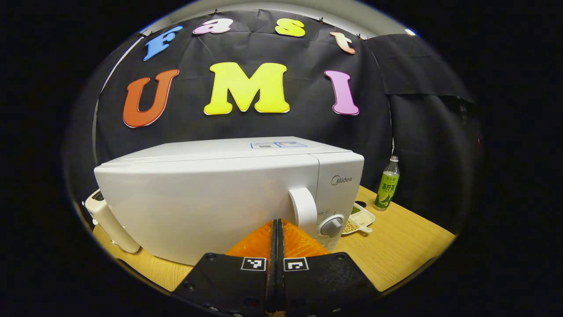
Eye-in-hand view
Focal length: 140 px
point column 213, row 225 to point column 392, row 134 straight line (centimetres) = 98
point column 342, row 157 vs point column 213, row 225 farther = point column 342, row 157
depth to point column 270, row 58 (centimetres) = 51
depth reading for point column 348, row 80 (centimetres) = 59
point column 392, row 134 to point column 282, row 211 depth separation (centimetres) = 52
range to point column 358, row 192 (centimetres) = 53
distance from point column 348, row 80 to point column 270, row 58 (centimetres) = 43
